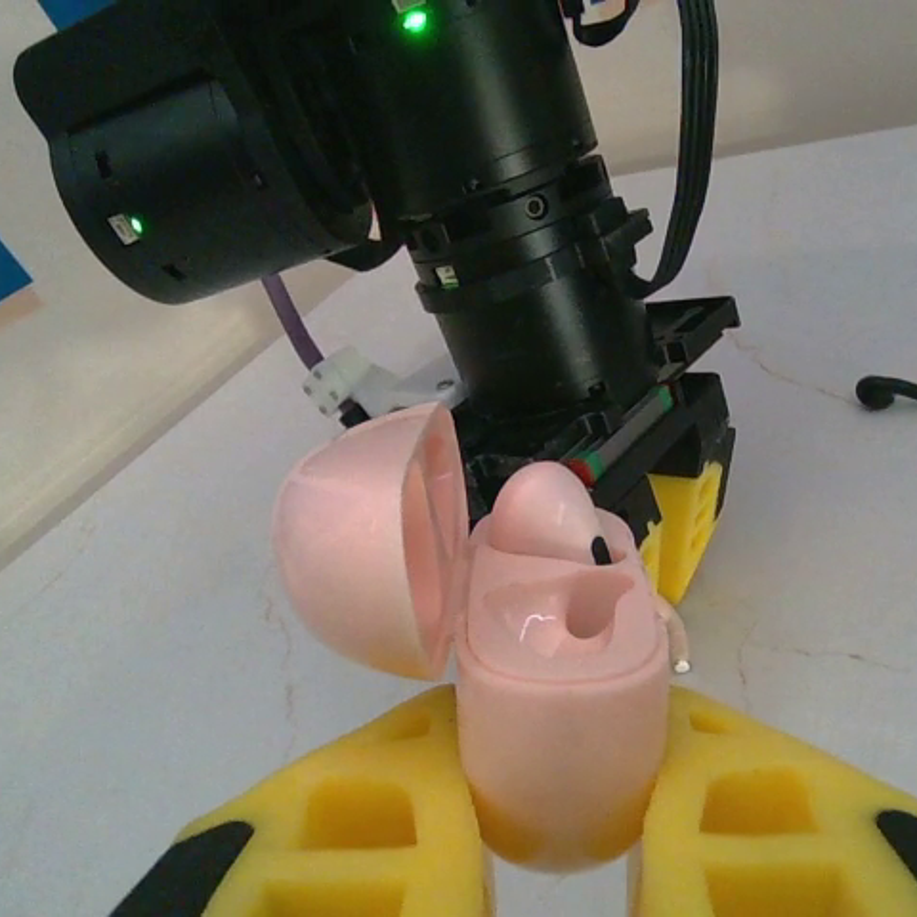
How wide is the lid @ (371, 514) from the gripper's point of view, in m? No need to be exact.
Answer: 0.02 m
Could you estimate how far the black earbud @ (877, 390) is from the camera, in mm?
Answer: 306 mm
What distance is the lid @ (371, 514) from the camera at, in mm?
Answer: 74 mm
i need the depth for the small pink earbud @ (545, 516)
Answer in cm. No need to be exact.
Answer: 9 cm
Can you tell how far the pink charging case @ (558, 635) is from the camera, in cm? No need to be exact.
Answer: 7 cm
